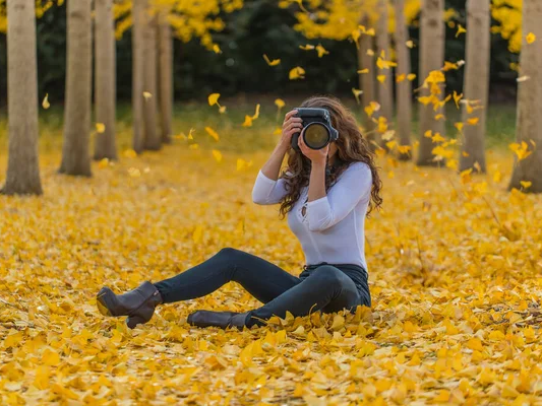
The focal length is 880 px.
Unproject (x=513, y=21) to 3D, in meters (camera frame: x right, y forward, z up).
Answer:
(5.17, 18.81, 3.87)

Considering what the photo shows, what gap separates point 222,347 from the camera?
4444mm

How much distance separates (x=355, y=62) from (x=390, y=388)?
2962 cm

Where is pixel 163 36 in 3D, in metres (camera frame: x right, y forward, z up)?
(-2.69, 21.95, 4.18)

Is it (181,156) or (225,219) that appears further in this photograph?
(181,156)

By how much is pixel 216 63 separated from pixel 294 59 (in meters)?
2.94

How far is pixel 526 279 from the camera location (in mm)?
6309

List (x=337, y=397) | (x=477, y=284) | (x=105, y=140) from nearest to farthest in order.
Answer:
1. (x=337, y=397)
2. (x=477, y=284)
3. (x=105, y=140)

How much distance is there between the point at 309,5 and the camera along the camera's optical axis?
1162 inches

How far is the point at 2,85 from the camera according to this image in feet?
97.2

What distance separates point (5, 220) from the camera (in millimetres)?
8538

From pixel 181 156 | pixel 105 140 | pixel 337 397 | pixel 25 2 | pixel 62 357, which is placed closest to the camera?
pixel 337 397

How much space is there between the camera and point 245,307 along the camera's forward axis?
5827 mm

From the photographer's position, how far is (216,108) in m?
31.3

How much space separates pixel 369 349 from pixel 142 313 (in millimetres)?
1263

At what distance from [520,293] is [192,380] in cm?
256

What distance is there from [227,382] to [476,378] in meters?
1.07

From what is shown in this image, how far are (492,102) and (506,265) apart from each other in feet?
90.6

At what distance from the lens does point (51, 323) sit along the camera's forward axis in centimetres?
505

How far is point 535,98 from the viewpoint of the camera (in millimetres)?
10035

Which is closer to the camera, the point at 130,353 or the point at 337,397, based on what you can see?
the point at 337,397

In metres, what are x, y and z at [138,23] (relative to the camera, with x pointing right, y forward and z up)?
(-2.76, 18.37, 3.75)

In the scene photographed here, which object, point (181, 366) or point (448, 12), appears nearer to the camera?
point (181, 366)
